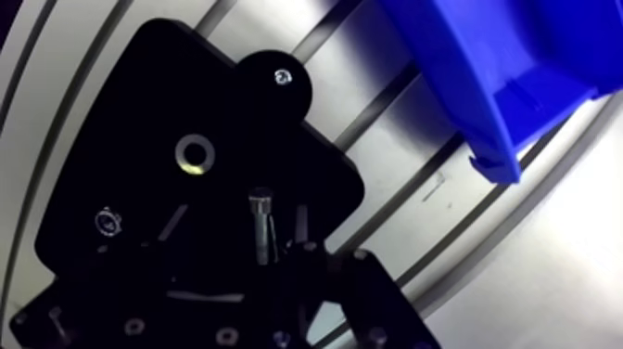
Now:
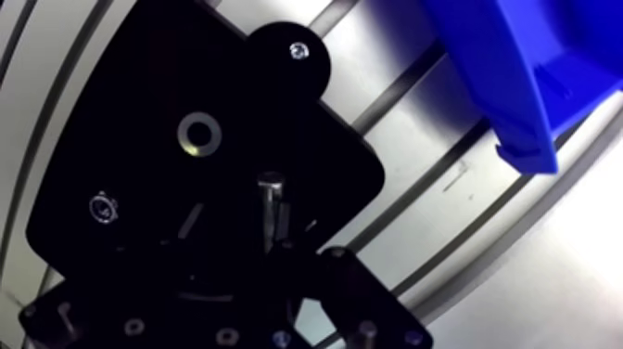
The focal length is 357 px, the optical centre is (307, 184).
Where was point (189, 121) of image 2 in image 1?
[185, 142]
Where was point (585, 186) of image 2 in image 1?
[563, 191]
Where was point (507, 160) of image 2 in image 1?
[480, 171]
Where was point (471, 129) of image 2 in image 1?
[447, 143]
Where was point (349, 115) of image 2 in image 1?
[331, 134]
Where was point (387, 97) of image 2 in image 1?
[365, 116]
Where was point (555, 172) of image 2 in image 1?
[518, 183]
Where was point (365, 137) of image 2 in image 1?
[347, 154]
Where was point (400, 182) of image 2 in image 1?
[382, 193]
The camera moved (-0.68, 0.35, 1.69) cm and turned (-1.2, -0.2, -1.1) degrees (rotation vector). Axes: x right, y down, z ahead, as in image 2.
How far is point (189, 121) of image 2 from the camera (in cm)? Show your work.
In image 1: (185, 142)
Lens distortion: too large to triangulate
Depth ≈ 17.0 cm
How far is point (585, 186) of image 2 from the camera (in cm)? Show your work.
In image 1: (563, 191)
Lens distortion: too large to triangulate
Depth ≈ 18.5 cm
